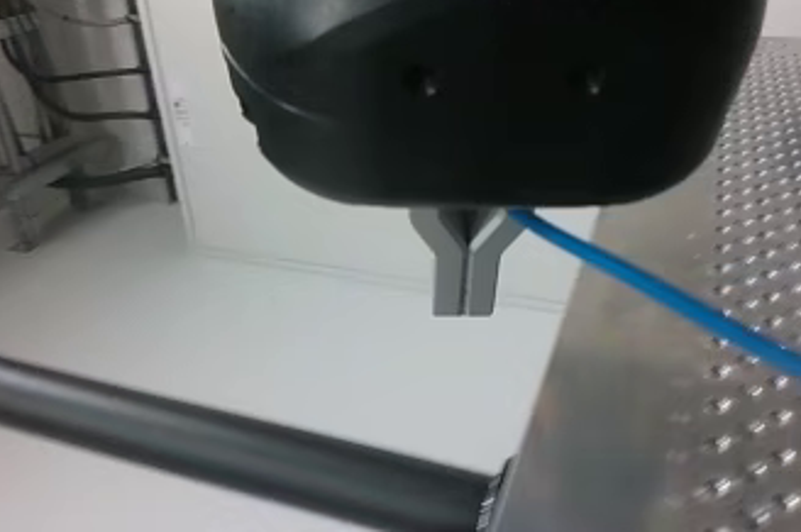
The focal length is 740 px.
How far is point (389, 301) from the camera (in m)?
1.56
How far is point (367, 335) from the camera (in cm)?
145.0
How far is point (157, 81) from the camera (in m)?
1.56
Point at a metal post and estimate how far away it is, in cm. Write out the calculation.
Location: (372, 489)
Edges: (171, 472), (187, 404)
Apparent size = sqrt((187 - 171)**2 + (472 - 404)**2) = 70 px
True size ~ 2.8 cm
Distance from the camera = focal length * true size / apparent size = 740 * 2.8 / 70 = 29.6 cm
